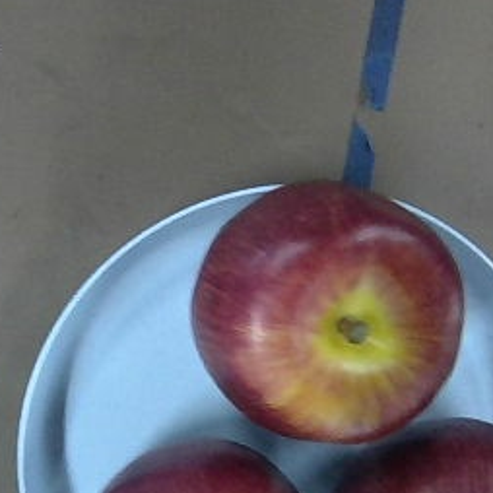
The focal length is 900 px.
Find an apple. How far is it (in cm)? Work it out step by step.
Location: (327, 297)
Endpoints: (194, 285), (459, 338)
Size in pixels = √((459 − 194)² + (338 − 285)²) = 270 px
True size ≈ 7.4 cm
Distance = focal length × true size / size in pixels = 900 × 7.4 / 270 = 24.7 cm
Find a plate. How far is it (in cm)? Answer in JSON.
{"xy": [121, 385], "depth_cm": 30.7}
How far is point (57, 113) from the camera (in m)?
0.296
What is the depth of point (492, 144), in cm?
30.4
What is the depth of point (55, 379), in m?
0.301
